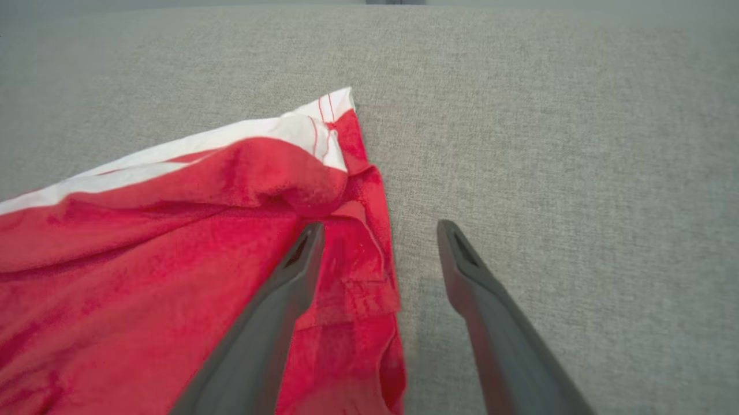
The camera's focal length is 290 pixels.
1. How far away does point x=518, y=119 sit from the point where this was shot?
around 0.138 m
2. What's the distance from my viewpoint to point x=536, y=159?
around 0.130 m
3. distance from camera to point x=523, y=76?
around 0.146 m
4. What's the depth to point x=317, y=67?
around 0.166 m
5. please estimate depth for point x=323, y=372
around 0.109 m
